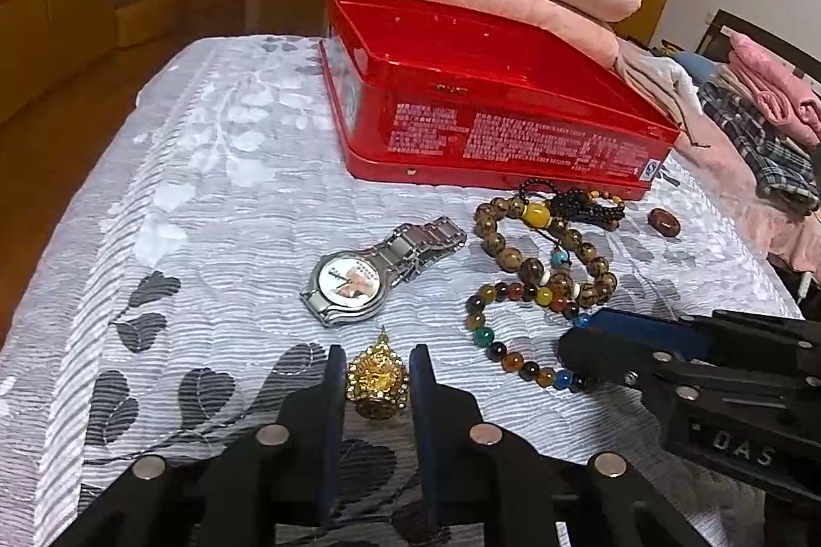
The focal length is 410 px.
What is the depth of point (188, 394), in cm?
12.0
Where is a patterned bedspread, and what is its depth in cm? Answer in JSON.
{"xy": [163, 331], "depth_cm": 13.4}
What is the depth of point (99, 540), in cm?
4.3
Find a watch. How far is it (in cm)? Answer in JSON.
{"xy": [349, 285], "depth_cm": 15.8}
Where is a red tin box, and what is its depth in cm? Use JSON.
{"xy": [438, 92], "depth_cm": 19.0}
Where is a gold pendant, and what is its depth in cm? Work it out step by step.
Location: (375, 373)
Opposite edges: (360, 354), (394, 414)
Size in pixels = sqrt((394 - 360)^2 + (414 - 354)^2) = 69 px
True size ≈ 2.3 cm
Depth = focal length * true size / size in pixels = 410 * 2.3 / 69 = 13.7 cm
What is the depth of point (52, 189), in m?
0.817
